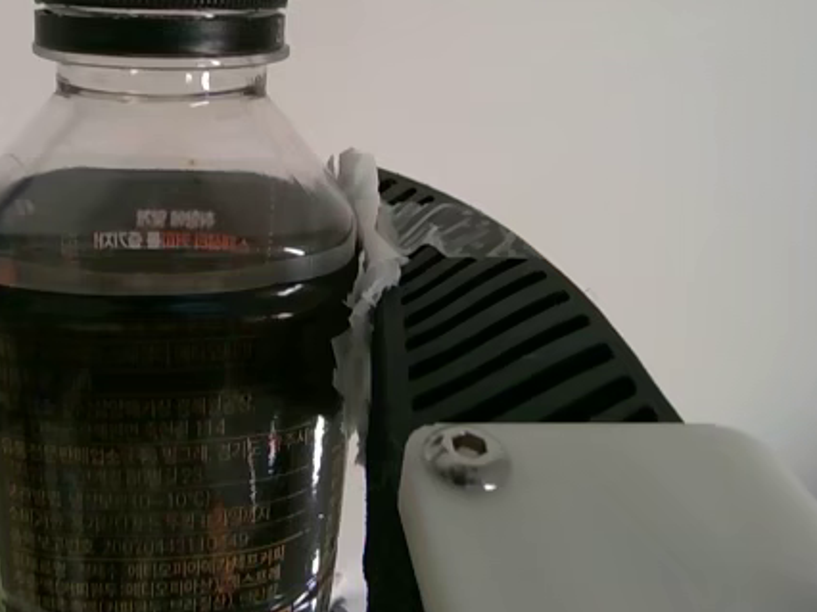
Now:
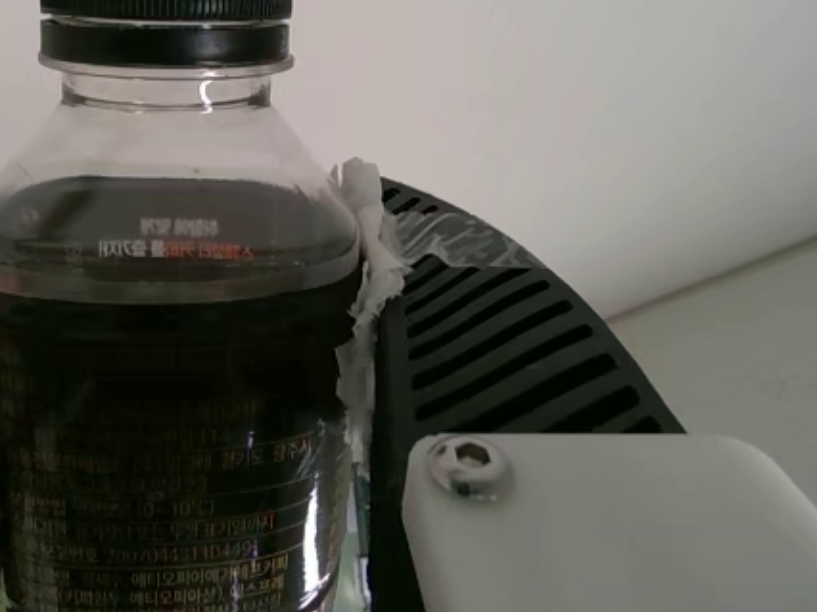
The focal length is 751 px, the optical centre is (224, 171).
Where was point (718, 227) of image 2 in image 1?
out of view
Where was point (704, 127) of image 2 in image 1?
out of view
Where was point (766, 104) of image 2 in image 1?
out of view
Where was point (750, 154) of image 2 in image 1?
out of view
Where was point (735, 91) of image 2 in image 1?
out of view
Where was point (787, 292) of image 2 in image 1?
out of view
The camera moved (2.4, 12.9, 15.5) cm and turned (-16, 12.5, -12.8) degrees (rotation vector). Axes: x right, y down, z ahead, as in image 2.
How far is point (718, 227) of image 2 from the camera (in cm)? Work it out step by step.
Match in image 1: out of view, so can't triangulate
Depth by eye ~ 105.1 cm
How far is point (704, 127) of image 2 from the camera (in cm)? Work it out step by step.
Match in image 1: out of view, so can't triangulate
Depth by eye ~ 81.5 cm
